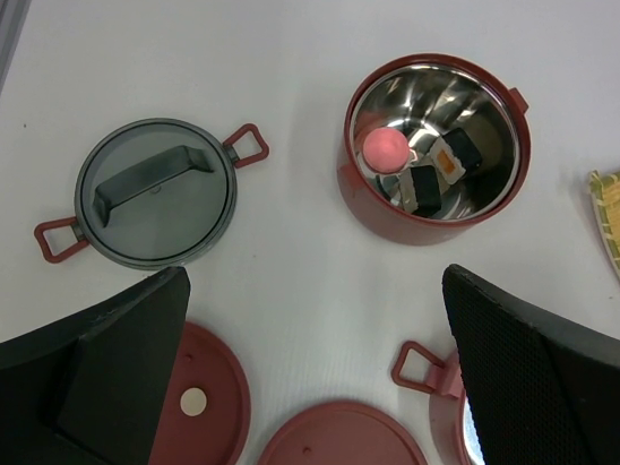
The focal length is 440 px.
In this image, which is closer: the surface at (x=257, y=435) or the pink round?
surface at (x=257, y=435)

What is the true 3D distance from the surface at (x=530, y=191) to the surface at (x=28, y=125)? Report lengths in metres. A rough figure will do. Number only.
0.49

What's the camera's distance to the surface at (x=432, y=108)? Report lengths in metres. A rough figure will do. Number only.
0.39

